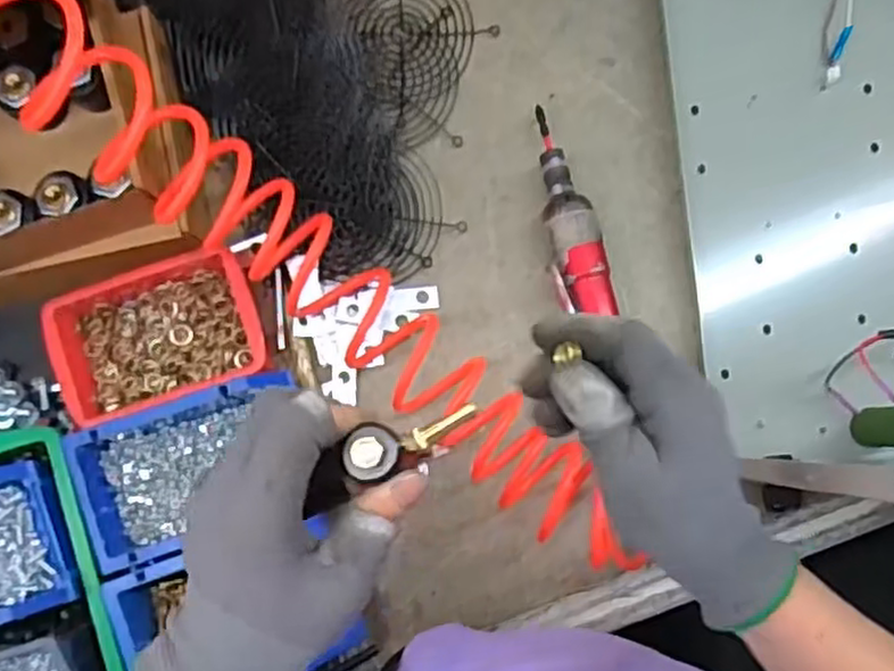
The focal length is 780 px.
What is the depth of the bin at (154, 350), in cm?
58.0
